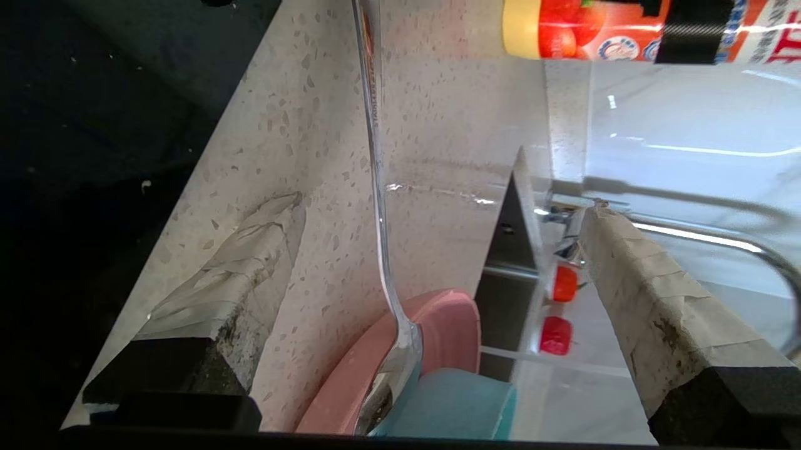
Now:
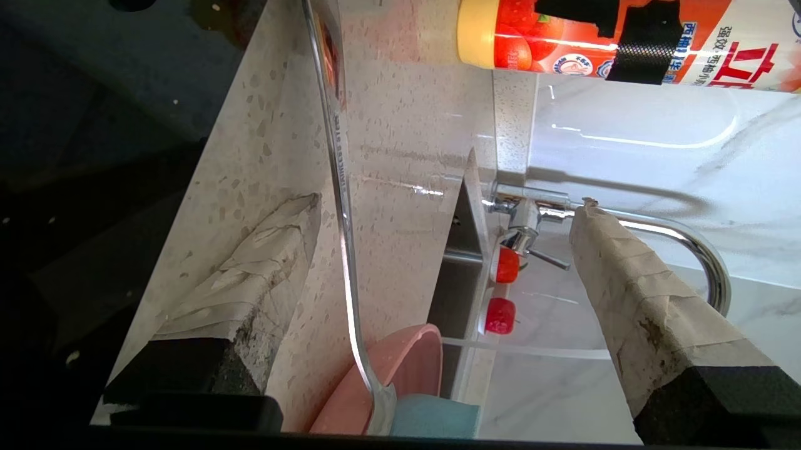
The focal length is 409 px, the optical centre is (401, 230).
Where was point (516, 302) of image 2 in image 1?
[574, 323]
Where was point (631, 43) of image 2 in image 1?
[678, 20]
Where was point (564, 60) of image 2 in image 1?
[609, 43]
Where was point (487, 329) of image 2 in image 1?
[541, 348]
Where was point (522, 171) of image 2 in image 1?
[578, 180]
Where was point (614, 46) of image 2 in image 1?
[661, 25]
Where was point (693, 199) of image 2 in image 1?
[775, 212]
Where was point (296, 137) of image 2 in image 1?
[337, 74]
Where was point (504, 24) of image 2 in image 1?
[548, 11]
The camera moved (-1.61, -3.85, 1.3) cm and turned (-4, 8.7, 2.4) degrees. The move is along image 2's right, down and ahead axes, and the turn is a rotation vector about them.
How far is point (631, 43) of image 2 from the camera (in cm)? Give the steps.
Match in image 1: (678, 20)
Lens distortion: small
Without the rotation = (678, 20) rotated by (4, -8.7, -2.4) degrees = (595, -8)
Parallax in y = -8 − 43 = -51 px
Pixels from centre = -8 − 230 = -238 px
Depth = (focal length × move down − pixels from centre × move ahead) / parallax = (409 × (-3.85) − (-238) × 1.3) / (-51) = (-1574.65 − (-309.4)) / (-51) = -1265.25 / (-51) = 24.8 cm
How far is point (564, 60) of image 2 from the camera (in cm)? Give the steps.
Match in image 1: (609, 43)
Lens distortion: small
Without the rotation = (609, 43) rotated by (4, -8.7, -2.4) degrees = (533, 13)
Parallax in y = 13 − 60 = -47 px
Pixels from centre = 13 − 230 = -217 px
Depth = (focal length × move down − pixels from centre × move ahead) / parallax = (409 × (-3.85) − (-217) × 1.3) / (-47) = (-1574.65 − (-282.1)) / (-47) = -1292.55 / (-47) = 27.5 cm
